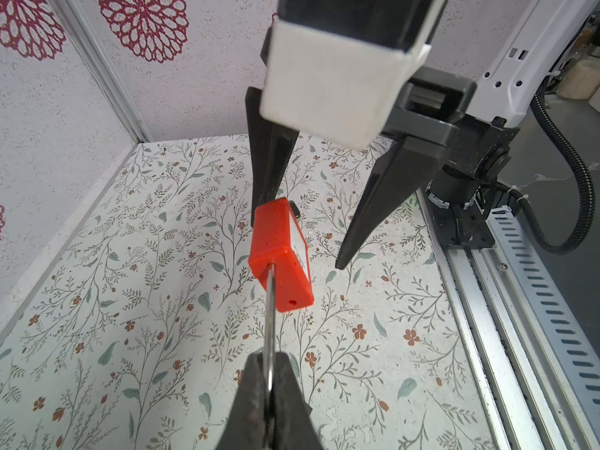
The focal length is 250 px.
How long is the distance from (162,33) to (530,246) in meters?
0.815

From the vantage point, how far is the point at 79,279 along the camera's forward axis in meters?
0.430

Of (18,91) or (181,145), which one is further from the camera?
(181,145)

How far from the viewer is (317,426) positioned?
295 mm

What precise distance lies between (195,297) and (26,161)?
455mm

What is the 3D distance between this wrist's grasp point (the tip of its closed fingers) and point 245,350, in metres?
0.283

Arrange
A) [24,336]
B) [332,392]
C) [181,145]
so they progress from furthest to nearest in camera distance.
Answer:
[181,145] > [24,336] > [332,392]

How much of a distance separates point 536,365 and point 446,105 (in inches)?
13.55

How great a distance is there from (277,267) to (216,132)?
2.417 feet

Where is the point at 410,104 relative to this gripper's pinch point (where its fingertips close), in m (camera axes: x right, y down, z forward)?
(0.064, -0.103, 0.032)

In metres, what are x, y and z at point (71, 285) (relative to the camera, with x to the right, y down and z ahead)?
(-0.431, 0.107, 0.423)

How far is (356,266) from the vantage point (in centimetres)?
41.3

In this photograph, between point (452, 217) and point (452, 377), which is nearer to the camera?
point (452, 377)

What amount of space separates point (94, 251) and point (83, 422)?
0.291 meters

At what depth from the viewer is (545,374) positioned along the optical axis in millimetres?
320

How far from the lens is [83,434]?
290 millimetres

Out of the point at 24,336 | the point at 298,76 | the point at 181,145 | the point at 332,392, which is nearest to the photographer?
the point at 298,76

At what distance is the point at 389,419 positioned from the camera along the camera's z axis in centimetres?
29.8

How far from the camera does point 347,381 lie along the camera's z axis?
321 millimetres

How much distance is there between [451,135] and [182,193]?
21.63 inches

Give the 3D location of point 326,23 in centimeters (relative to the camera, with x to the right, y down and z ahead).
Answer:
(0.5, -3.8, 5.1)

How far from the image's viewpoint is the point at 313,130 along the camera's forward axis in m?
0.064

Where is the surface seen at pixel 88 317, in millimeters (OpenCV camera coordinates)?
(-358, 147, 385)

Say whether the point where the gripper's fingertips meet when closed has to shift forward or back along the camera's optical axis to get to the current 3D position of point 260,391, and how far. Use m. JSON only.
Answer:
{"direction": "back", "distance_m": 0.022}

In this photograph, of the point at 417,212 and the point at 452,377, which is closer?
the point at 452,377

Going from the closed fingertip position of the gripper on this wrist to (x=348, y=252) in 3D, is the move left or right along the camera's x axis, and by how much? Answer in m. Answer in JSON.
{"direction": "right", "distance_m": 0.041}

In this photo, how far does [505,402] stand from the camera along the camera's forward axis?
1.002 feet
